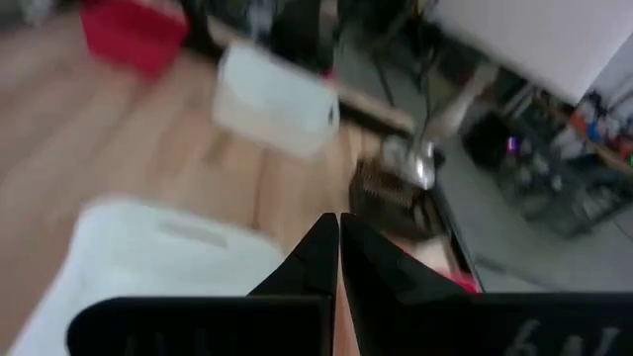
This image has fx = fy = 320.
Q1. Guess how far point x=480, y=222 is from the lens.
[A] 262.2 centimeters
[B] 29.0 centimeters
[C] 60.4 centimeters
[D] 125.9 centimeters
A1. A

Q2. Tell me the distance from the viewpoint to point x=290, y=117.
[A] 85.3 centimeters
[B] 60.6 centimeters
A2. B

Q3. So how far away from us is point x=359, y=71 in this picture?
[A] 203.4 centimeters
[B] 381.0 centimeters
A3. B

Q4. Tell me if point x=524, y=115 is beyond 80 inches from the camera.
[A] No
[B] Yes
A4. B

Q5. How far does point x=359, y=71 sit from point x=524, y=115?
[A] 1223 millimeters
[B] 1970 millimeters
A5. B

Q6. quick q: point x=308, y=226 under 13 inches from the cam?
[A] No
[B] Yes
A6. A

